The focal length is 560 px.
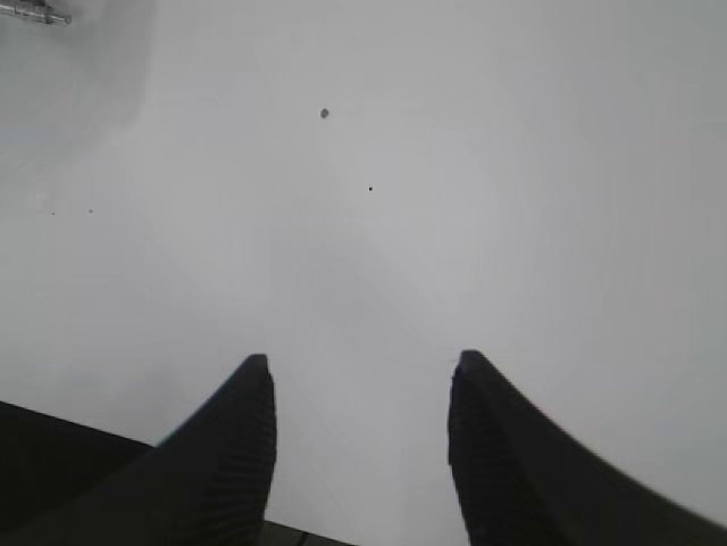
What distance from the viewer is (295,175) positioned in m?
0.366

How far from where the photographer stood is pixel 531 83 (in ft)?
1.269

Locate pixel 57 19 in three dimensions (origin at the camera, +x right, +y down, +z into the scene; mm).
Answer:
(-192, -144, 351)

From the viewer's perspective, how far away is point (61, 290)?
0.346 m

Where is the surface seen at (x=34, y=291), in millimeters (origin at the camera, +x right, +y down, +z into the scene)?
(-202, 25, 344)

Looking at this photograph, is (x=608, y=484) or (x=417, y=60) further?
(x=417, y=60)

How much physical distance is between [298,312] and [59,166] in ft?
0.568

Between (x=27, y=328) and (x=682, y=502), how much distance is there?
441 mm

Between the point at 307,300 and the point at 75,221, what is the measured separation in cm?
15.1

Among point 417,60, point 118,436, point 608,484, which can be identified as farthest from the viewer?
point 417,60

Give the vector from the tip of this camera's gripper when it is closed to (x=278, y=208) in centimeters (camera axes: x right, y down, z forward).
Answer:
(-5.6, -5.3, 24.2)

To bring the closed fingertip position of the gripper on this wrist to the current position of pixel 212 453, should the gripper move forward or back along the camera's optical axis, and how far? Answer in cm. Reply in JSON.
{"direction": "back", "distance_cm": 4.1}

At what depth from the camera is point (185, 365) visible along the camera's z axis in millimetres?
351

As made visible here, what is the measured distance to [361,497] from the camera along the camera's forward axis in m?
0.360

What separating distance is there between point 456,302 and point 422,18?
193 mm

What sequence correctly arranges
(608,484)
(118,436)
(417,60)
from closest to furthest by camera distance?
(608,484)
(118,436)
(417,60)

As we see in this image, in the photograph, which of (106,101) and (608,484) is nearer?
(608,484)

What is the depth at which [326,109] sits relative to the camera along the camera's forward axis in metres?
0.370

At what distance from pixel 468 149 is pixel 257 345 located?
0.627 feet

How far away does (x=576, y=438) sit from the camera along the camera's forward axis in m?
0.378

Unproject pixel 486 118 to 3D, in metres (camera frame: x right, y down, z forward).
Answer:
(0.083, -0.090, 0.382)

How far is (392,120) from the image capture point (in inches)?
14.75

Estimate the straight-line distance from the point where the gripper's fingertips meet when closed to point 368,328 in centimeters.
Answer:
24.6

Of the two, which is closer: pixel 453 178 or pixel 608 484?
pixel 608 484

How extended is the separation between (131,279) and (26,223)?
71 millimetres

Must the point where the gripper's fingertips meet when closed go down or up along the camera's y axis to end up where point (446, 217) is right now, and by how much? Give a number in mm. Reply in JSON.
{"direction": "up", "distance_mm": 48}

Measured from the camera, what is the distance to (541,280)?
38.0 cm
